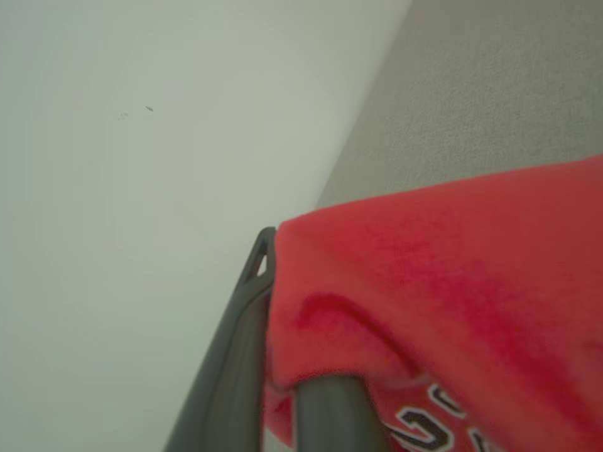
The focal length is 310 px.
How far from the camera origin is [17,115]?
9.82 inches

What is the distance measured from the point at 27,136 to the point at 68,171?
0.151 ft

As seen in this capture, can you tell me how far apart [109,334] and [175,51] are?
0.346 meters

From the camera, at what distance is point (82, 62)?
0.936 ft

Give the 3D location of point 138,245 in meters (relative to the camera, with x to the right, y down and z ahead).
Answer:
(-0.191, 0.023, 0.346)

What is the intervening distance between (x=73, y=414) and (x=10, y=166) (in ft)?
0.885

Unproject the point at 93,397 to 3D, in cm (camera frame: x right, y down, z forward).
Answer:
(-23.4, 19.5, 32.0)

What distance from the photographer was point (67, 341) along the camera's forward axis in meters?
0.297

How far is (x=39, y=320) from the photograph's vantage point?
0.908 feet

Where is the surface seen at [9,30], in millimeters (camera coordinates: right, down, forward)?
(-265, -179, 238)

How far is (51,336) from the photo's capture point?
0.935ft

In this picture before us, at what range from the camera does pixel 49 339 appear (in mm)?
284

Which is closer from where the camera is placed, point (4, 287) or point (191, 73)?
point (4, 287)

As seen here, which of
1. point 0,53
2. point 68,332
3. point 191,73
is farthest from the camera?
point 191,73

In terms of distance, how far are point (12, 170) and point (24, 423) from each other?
25.4cm

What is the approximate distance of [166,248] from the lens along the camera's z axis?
37.2 cm

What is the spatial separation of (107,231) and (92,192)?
0.046 meters

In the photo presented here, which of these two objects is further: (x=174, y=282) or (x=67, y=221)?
(x=174, y=282)

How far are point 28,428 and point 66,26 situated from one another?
411mm

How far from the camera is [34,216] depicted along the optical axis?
0.875ft

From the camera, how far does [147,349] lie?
36.5cm

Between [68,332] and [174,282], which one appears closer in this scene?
[68,332]

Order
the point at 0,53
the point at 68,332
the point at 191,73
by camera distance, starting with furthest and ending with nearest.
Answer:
the point at 191,73
the point at 68,332
the point at 0,53
